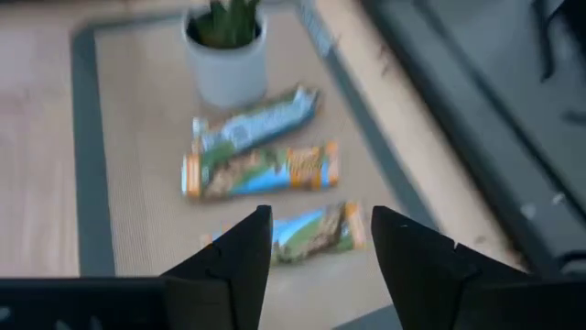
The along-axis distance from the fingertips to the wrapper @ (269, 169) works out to 6 in.
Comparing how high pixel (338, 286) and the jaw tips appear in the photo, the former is lower.
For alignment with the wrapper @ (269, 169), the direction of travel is left.
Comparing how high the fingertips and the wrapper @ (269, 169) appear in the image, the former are lower.
